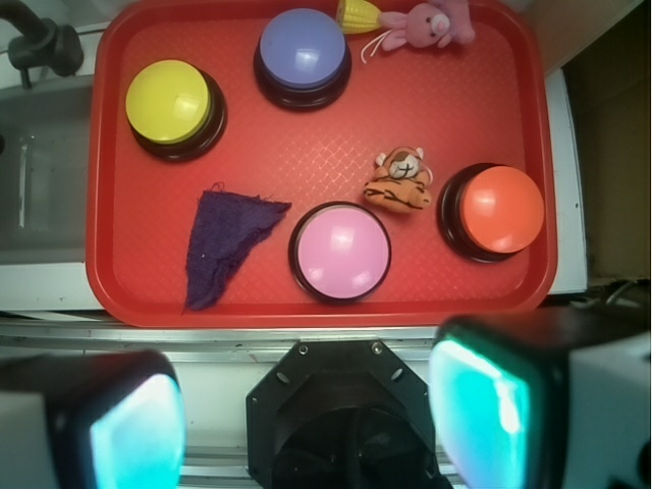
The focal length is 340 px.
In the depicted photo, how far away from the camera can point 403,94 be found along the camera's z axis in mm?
300

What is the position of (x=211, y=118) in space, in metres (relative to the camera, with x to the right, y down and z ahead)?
(-0.081, -0.107, 0.273)

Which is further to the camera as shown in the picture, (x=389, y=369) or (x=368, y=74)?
(x=368, y=74)

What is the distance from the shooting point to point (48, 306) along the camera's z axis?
0.284 m

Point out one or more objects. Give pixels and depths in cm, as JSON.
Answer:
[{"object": "red tray", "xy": [458, 112], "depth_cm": 30.0}, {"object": "orange button", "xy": [500, 209], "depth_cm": 26.2}, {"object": "pink bunny", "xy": [429, 23], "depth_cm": 28.5}, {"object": "purple-blue button", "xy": [303, 49], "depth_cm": 26.9}, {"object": "tiger plush", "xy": [399, 181], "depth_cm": 27.0}, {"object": "dark blue cloth", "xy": [224, 246], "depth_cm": 26.9}]

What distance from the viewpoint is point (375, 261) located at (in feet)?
0.852

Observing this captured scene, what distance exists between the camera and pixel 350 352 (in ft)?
0.875

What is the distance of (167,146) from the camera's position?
0.273 m

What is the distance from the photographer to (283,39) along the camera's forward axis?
0.886 feet

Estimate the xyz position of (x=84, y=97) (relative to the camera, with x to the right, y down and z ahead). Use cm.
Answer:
(-20.9, -14.1, 29.5)

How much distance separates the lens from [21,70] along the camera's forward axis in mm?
280

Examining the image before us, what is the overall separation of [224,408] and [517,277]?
11.07 inches

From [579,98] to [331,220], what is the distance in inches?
11.24

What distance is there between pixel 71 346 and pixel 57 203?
0.129 meters

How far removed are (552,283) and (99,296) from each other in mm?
390

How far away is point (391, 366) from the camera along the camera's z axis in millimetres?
266
